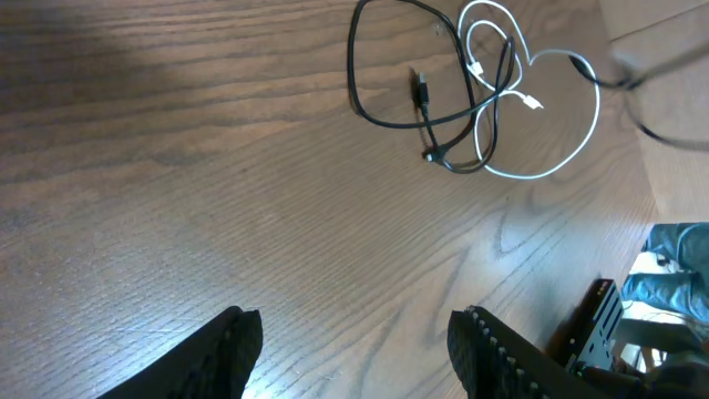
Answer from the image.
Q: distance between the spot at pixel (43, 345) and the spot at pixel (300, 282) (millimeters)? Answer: 144 mm
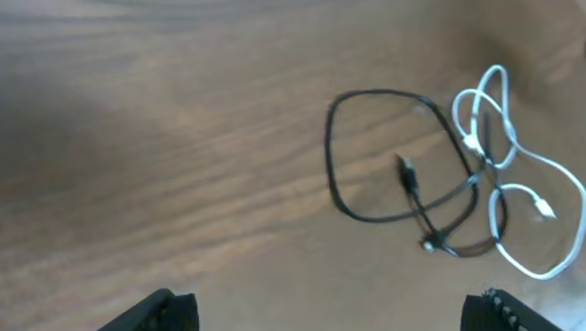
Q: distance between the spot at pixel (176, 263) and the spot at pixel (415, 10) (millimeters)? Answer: 413 mm
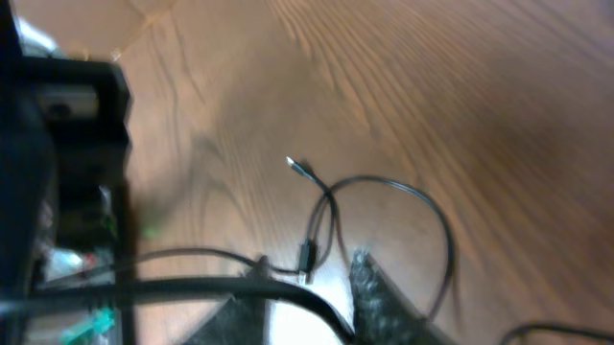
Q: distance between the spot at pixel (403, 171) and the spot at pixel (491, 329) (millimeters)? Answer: 150 mm
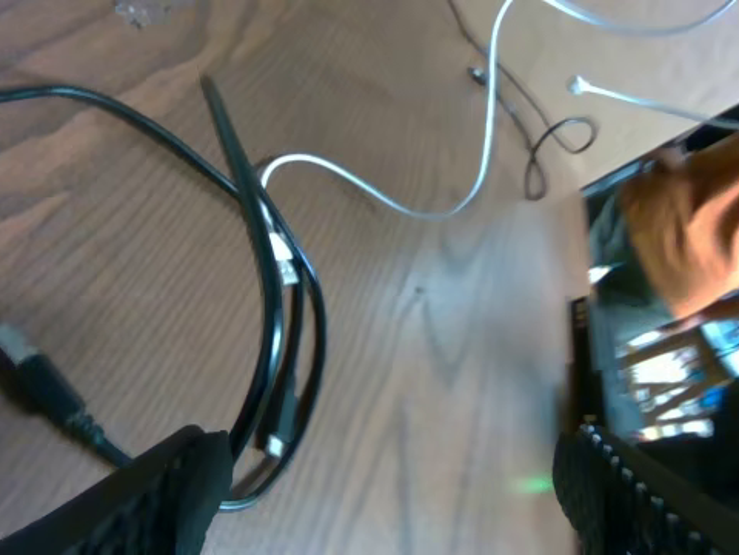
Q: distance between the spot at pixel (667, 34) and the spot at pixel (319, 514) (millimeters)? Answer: 742 mm
